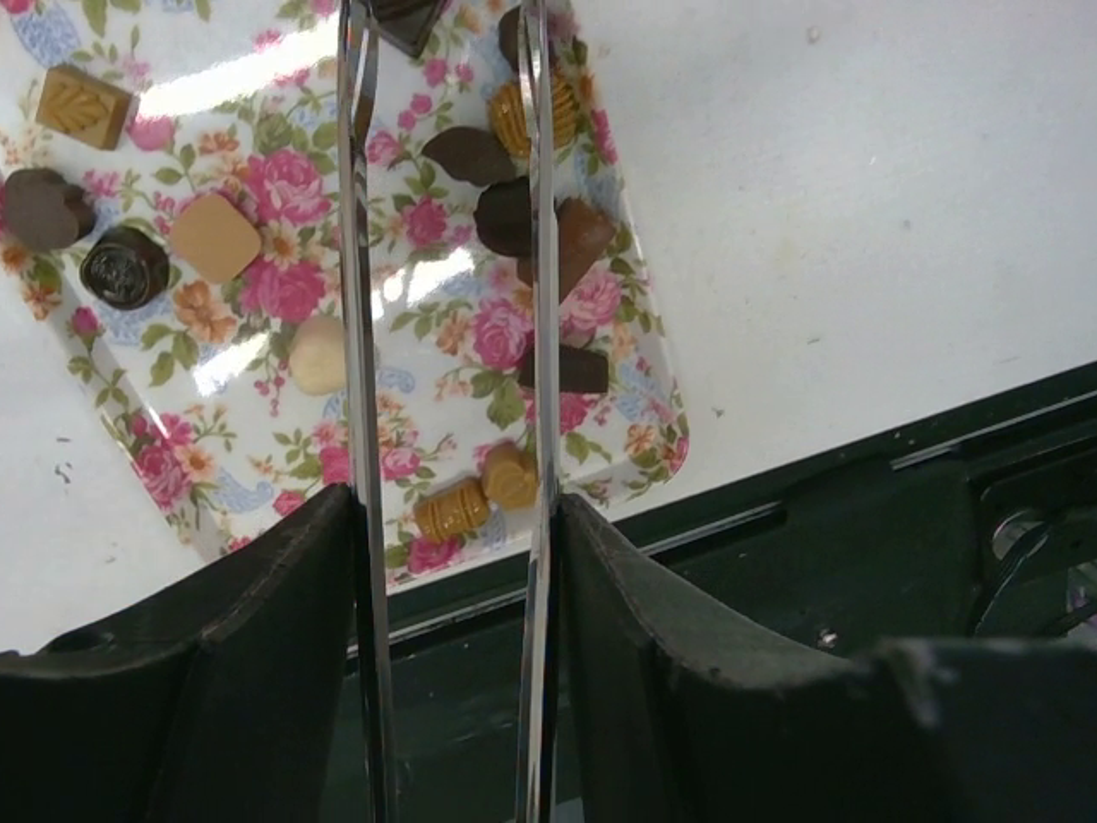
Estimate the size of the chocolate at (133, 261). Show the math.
Actual size ≈ 2.7 cm
Opposite edges: (98, 297), (153, 242)
Size in pixels = sqrt((153 - 98)^2 + (297 - 242)^2) = 78 px
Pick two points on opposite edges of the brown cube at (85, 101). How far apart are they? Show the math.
Actual size ≈ 2.0 cm
Opposite edges: (70, 137), (94, 80)
Size in pixels = sqrt((94 - 70)^2 + (137 - 80)^2) = 62 px
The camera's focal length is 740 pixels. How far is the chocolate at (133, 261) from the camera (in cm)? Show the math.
Distance from the camera = focal length * actual size / size in pixels = 740 * 2.7 / 78 = 25.6 cm
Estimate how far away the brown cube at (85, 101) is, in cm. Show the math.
Distance from the camera = focal length * actual size / size in pixels = 740 * 2.0 / 62 = 23.9 cm
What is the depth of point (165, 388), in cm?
29.3
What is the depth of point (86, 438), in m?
0.301
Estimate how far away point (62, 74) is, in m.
0.233
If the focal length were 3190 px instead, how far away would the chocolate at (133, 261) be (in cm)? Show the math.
Distance from the camera = focal length * actual size / size in pixels = 3190 * 2.7 / 78 = 110.4 cm
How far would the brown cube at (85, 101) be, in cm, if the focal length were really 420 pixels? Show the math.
Distance from the camera = focal length * actual size / size in pixels = 420 * 2.0 / 62 = 13.5 cm
